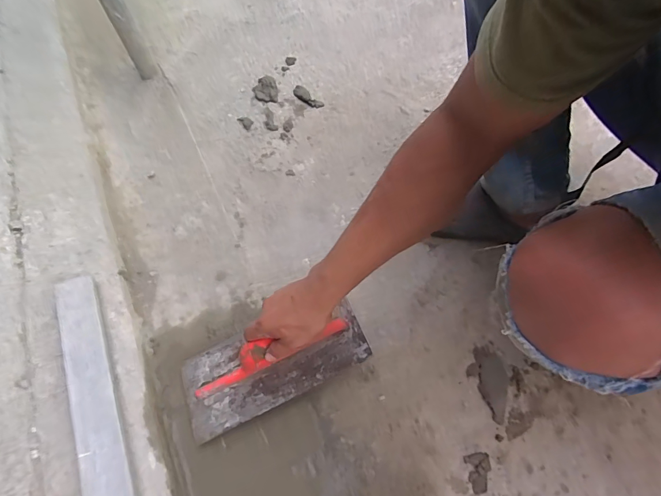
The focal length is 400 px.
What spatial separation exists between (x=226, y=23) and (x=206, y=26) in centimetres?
5.2

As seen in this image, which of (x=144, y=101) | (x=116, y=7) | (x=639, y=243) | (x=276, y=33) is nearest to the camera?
(x=639, y=243)

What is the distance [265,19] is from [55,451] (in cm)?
102.7

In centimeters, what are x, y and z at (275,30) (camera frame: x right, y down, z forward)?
(-13.9, -55.1, 100.6)

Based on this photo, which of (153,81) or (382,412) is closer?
(382,412)

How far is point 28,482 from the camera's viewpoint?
1.549 feet

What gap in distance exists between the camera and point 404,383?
576mm

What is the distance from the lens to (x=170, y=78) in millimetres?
942

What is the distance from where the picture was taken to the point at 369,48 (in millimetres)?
954

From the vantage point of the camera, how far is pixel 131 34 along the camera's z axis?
856 millimetres

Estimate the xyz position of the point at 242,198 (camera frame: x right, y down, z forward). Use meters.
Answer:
(-0.169, -0.095, 0.761)

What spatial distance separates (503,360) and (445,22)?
2.685 feet

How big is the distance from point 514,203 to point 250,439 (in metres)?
0.52

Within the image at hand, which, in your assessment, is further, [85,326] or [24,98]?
[24,98]

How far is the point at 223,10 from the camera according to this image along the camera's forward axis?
3.432ft

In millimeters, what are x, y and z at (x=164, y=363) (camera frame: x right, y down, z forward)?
(-263, 183, 626)

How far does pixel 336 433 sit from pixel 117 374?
1.044 ft

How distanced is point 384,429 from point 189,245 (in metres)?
0.46

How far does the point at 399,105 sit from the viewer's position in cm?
84.6

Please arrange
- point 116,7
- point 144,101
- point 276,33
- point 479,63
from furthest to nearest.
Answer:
1. point 276,33
2. point 144,101
3. point 116,7
4. point 479,63

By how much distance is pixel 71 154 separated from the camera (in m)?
0.79

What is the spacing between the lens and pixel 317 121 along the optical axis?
84.4 centimetres

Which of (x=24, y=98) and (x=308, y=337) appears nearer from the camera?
(x=308, y=337)
